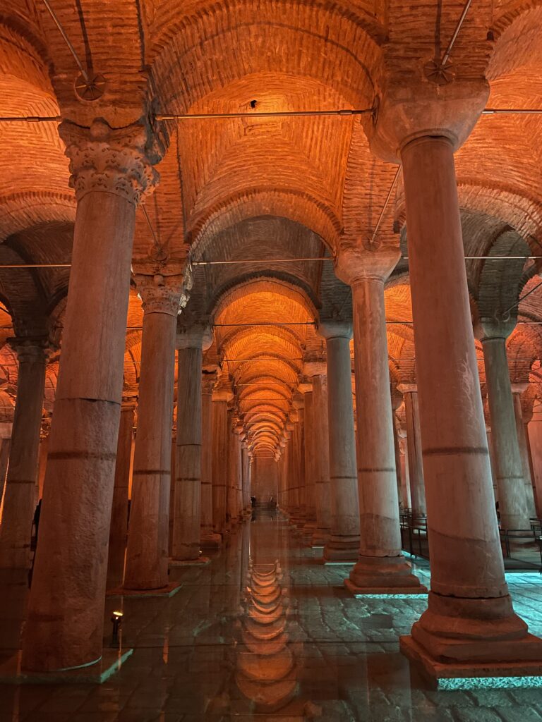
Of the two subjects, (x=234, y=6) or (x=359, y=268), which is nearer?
(x=234, y=6)

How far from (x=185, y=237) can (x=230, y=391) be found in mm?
9347

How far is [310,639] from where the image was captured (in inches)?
180

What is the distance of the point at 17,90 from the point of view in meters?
7.09

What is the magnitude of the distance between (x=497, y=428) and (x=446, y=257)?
27.0 ft

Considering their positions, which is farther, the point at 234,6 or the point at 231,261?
the point at 231,261

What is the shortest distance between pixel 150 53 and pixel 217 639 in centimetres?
561

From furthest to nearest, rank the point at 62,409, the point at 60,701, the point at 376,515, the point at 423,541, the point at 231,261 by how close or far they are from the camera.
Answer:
the point at 423,541
the point at 231,261
the point at 376,515
the point at 62,409
the point at 60,701

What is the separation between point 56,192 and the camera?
28.9ft

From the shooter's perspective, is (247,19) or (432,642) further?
(247,19)

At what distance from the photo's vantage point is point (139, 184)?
16.3ft

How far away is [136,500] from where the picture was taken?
706 cm

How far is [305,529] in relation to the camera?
624 inches

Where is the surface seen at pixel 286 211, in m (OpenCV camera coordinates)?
(0.29, -2.76, 9.58)

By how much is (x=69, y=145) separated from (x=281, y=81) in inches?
146

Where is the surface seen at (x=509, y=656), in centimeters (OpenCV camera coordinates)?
(163, 202, 353)

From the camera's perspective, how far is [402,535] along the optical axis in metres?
14.8

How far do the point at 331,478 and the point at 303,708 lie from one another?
6824 millimetres

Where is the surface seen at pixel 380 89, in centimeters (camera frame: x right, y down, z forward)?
(107, -265, 505)

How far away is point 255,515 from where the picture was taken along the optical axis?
32219 mm

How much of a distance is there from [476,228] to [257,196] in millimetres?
4973

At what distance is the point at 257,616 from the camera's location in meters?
5.52

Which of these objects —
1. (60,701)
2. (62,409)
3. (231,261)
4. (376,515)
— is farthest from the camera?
(231,261)
